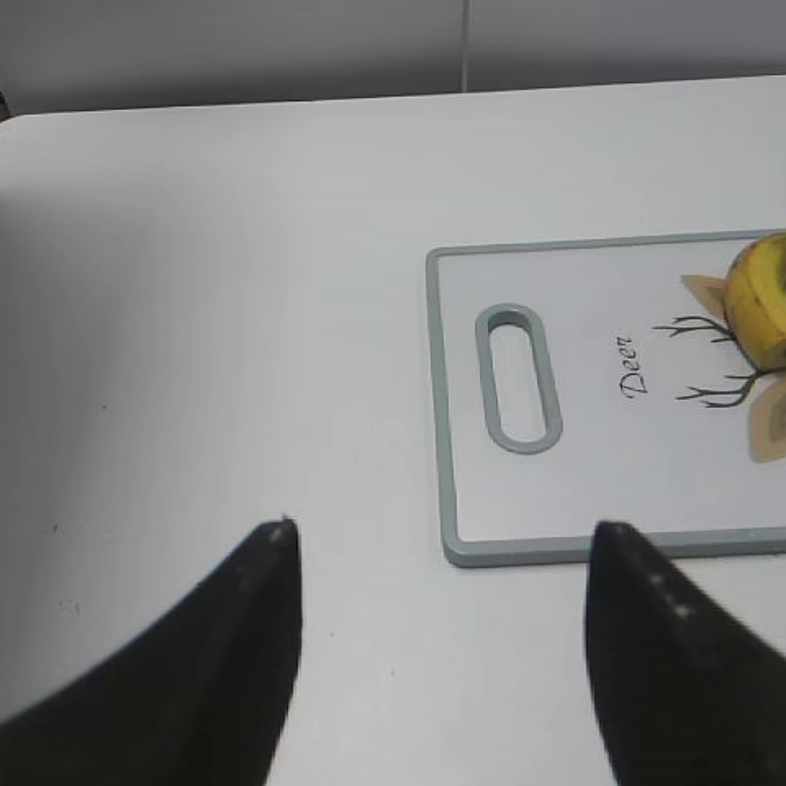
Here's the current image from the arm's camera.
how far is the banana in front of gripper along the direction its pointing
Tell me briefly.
The gripper's remaining advance to be level with the banana is 30.8 centimeters.

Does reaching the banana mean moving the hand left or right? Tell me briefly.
To center on the banana, the arm must translate right.

